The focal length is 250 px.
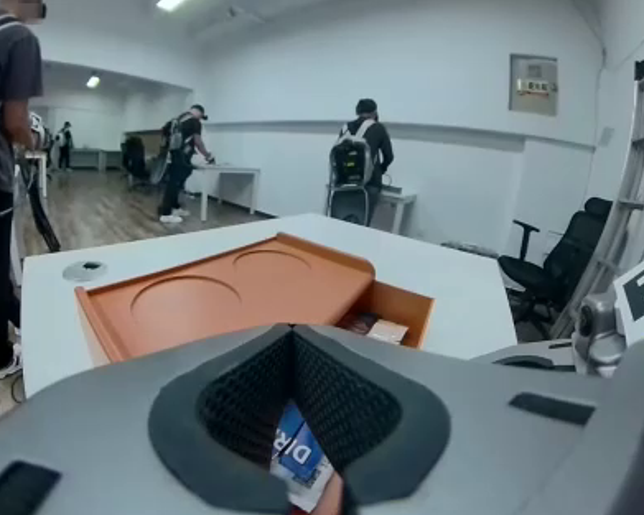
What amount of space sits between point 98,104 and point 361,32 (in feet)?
19.56

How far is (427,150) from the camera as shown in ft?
7.75

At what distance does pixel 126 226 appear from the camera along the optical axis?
232.0 cm

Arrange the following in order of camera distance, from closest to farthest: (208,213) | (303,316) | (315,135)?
(303,316)
(315,135)
(208,213)

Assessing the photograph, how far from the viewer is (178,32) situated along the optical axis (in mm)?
2776

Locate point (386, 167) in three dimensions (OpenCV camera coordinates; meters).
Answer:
(0.589, -0.788, 2.109)

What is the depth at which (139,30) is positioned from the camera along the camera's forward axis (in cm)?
226.1

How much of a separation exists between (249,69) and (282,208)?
230.6 centimetres

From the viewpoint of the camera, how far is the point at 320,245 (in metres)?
0.30

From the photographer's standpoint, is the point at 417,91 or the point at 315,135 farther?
the point at 315,135

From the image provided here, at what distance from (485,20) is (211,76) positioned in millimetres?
4318

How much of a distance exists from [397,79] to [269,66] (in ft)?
6.44

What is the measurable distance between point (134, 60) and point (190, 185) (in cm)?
256.1

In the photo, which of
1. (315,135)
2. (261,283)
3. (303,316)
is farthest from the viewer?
(315,135)

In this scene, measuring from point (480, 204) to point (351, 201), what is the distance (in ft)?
4.41

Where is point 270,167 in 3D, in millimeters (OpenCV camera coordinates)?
(-745, -1330, 3448)

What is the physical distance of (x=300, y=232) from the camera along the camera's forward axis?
0.65 metres

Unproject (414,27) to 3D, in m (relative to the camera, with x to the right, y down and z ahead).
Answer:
(1.083, -2.359, 1.892)

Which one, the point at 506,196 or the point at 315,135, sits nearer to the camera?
the point at 506,196

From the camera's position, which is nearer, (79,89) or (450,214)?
(450,214)

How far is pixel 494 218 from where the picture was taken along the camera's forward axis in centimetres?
223.9

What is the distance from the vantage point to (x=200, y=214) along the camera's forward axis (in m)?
3.26

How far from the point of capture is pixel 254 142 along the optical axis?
3479mm
